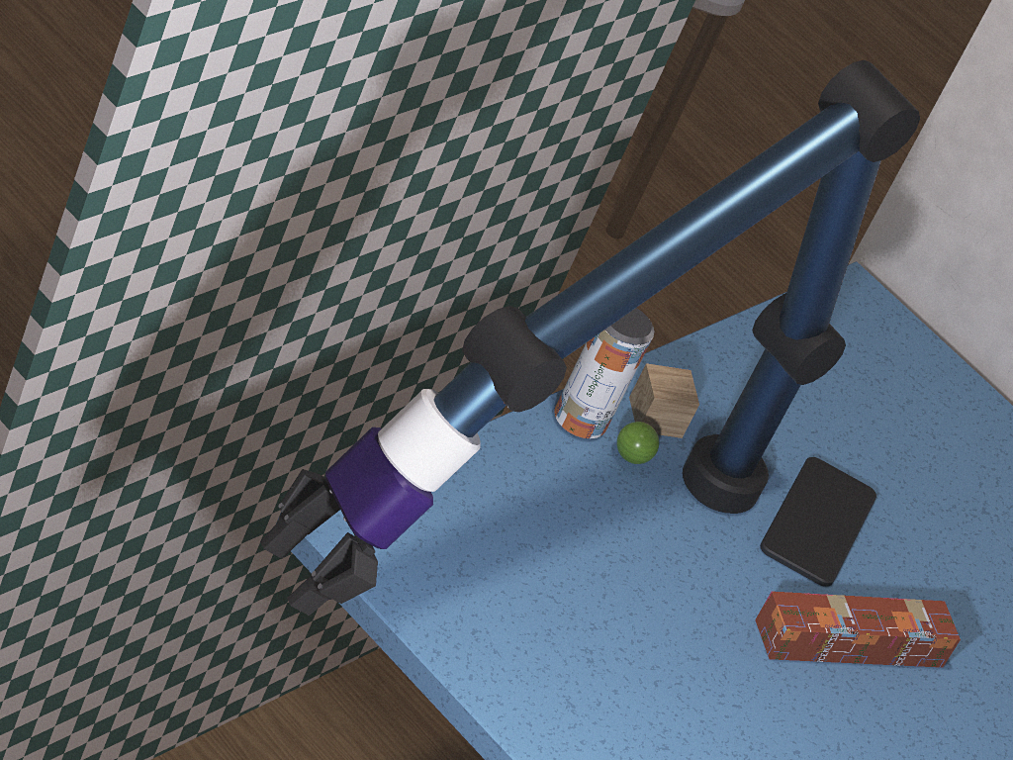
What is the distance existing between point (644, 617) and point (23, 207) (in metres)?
1.82

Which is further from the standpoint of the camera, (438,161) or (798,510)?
(438,161)

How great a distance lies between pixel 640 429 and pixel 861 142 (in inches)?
17.73

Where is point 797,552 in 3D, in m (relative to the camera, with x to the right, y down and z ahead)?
(0.271, 0.161, 3.040)

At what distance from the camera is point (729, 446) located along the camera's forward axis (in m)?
3.03

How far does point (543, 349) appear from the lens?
2600 mm

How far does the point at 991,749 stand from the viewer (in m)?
2.95

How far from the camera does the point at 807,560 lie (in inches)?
119.57

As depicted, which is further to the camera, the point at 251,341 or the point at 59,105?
the point at 59,105

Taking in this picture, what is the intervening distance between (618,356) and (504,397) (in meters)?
0.40

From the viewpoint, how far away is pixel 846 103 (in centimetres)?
270.5

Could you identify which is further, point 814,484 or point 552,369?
point 814,484

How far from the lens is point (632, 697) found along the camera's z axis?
2845mm

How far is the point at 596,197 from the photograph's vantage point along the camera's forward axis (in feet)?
11.96

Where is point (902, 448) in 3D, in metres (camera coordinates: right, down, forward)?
(0.390, 0.068, 3.216)

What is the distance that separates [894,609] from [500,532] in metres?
0.37

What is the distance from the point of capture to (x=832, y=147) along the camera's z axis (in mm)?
2691

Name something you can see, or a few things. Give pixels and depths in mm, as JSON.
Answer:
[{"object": "ball", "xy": [637, 442], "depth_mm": 3038}, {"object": "phone", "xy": [818, 522], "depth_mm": 3082}]
